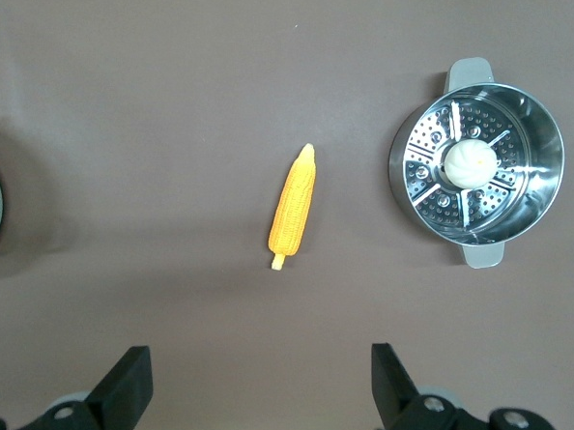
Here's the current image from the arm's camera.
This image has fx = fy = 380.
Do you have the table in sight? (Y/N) Y
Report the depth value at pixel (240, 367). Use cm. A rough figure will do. 66 cm
